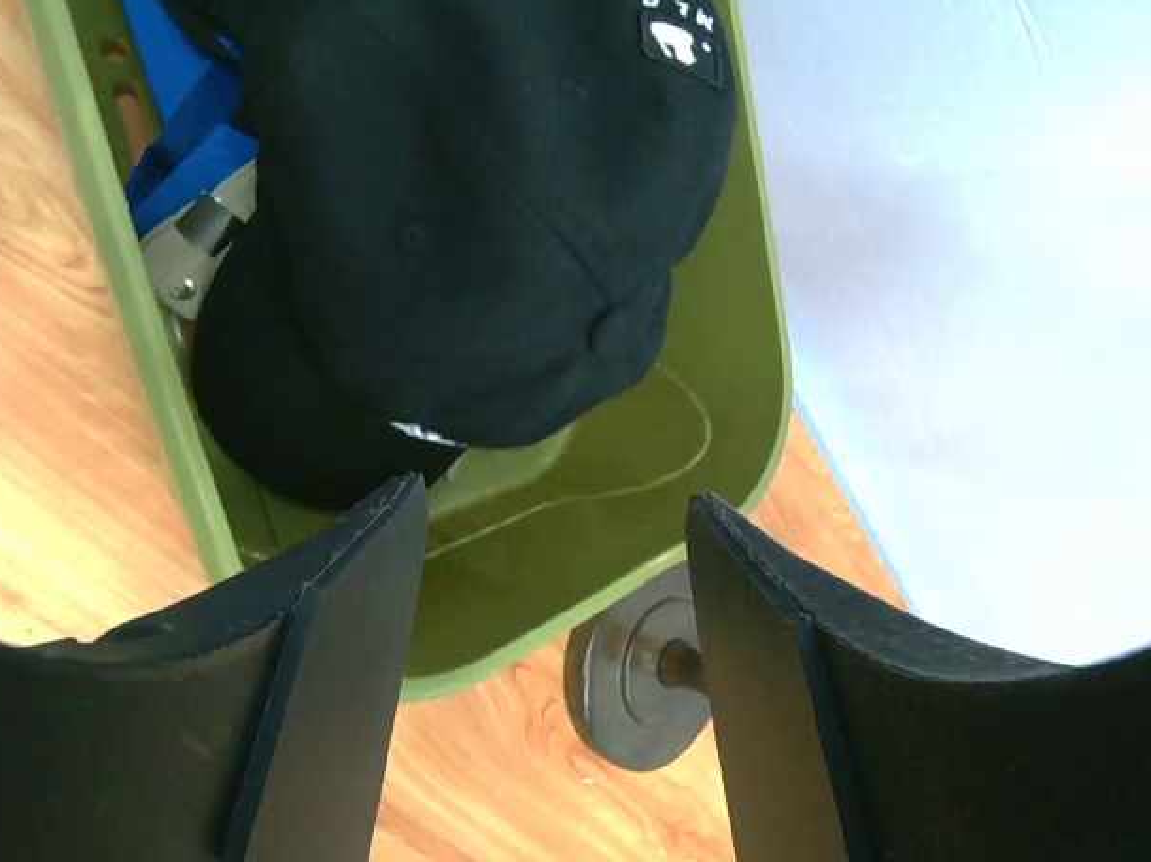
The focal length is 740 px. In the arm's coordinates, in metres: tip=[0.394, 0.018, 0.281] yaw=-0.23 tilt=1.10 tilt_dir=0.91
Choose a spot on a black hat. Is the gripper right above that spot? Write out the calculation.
Black hat: pixel (494, 135)
Spot straight below the gripper: (219, 477)
Error right in the image ≈ 0.007 m
Error up in the image ≈ 0.093 m
Image right, in the arm's axes = (cos(yaw), sin(yaw)) = (cos(-0.23), sin(-0.23)) = (0.974, -0.228)
Image up, in the arm's axes = (-sin(yaw), cos(yaw)) = (0.228, 0.974)
Move = error right × image right + error up × image up = 0.007 × (0.974, -0.228) + 0.093 × (0.228, 0.974) = (0.028, 0.089) m
Goal = tip + move = (0.394, 0.018) + (0.028, 0.089) = (0.422, 0.107) m
Length of the move = √(0.028² + 0.089²) = 0.093 m
Lined up (within 0.02 m)? 0.093 ≥ 0.02, so no
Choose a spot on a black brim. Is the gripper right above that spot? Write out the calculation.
Black brim: pixel (288, 422)
Spot straight below the gripper: (219, 477)
Error right in the image ≈ 0.012 m
Error up in the image ≈ 0.024 m
Image right, in the arm's axes = (cos(yaw), sin(yaw)) = (cos(-0.23), sin(-0.23)) = (0.974, -0.228)
Image up, in the arm's axes = (-sin(yaw), cos(yaw)) = (0.228, 0.974)
Move = error right × image right + error up × image up = 0.012 × (0.974, -0.228) + 0.024 × (0.228, 0.974) = (0.017, 0.021) m
Goal = tip + move = (0.394, 0.018) + (0.017, 0.021) = (0.411, 0.039) m
Length of the move = √(0.017² + 0.021²) = 0.027 m
Lined up (within 0.02 m)? 0.027 ≥ 0.02, so no
